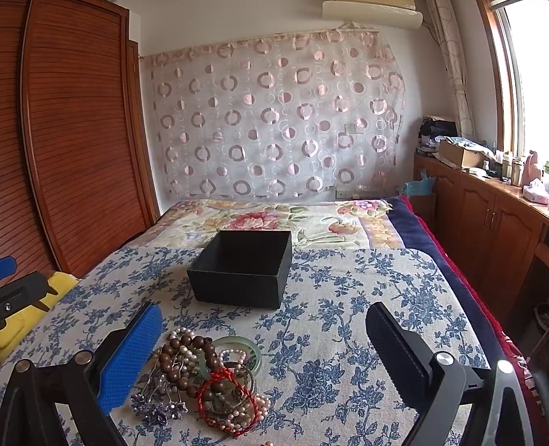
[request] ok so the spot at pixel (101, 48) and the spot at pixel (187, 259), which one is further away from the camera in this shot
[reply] spot at pixel (101, 48)
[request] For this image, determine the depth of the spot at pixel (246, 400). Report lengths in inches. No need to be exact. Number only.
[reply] 7
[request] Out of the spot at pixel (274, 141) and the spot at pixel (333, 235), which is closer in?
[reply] spot at pixel (333, 235)
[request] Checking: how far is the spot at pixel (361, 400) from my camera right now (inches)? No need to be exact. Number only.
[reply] 7
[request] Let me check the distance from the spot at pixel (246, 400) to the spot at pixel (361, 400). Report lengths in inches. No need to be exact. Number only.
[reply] 4
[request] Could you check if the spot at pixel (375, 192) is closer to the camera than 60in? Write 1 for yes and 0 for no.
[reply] 0
